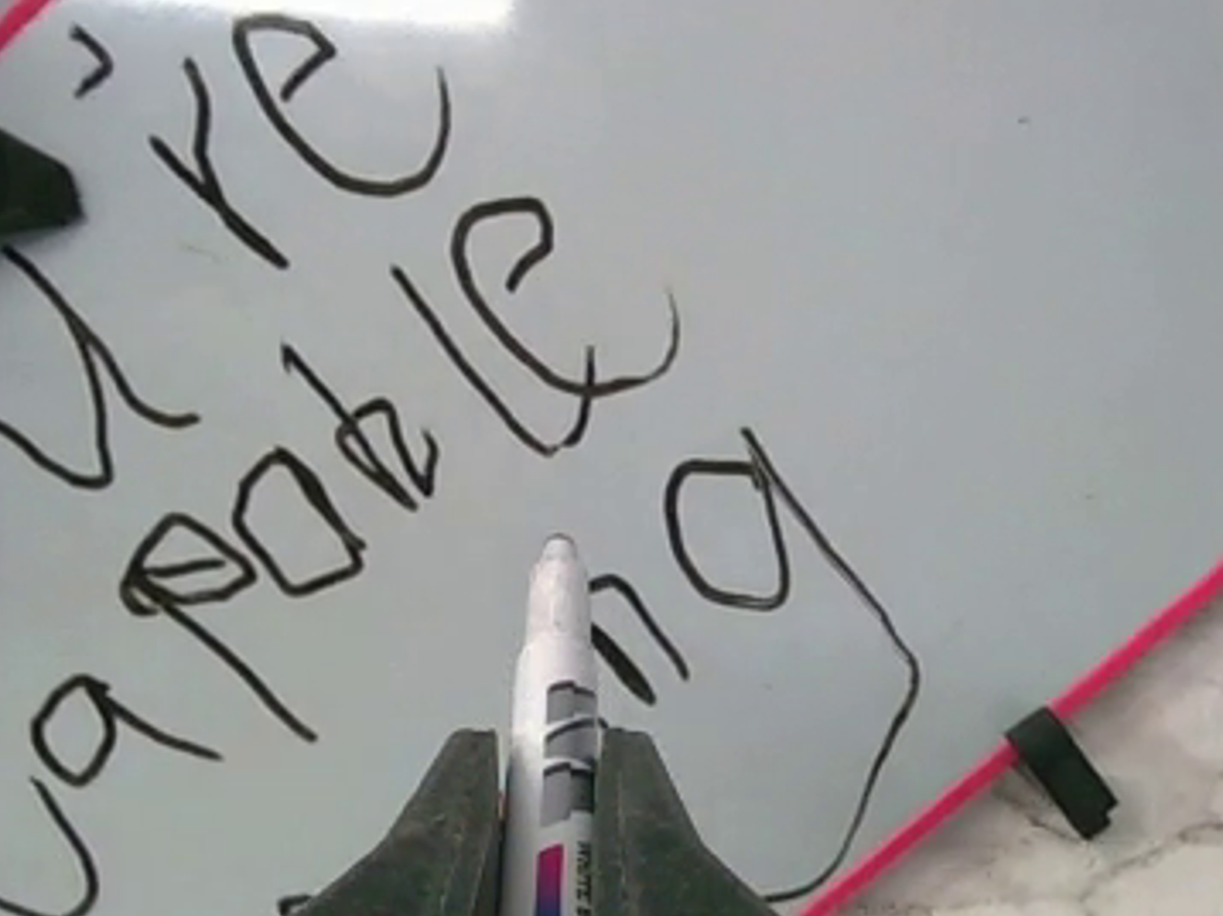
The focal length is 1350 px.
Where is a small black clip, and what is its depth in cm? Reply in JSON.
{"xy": [1043, 750], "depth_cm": 32.5}
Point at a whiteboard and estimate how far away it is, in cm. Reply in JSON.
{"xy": [825, 189], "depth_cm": 32.7}
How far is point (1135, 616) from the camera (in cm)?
32.4
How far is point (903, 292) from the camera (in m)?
0.33
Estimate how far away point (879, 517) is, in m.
0.33
